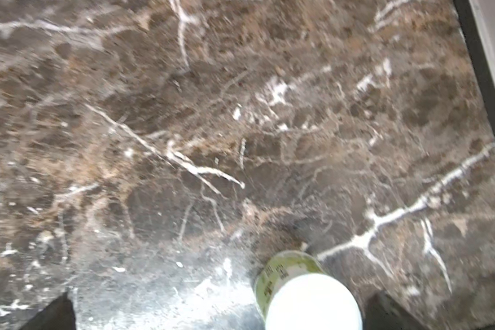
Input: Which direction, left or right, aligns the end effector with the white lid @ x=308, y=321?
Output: Right
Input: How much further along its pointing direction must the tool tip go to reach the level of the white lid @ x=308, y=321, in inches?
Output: 3.4in
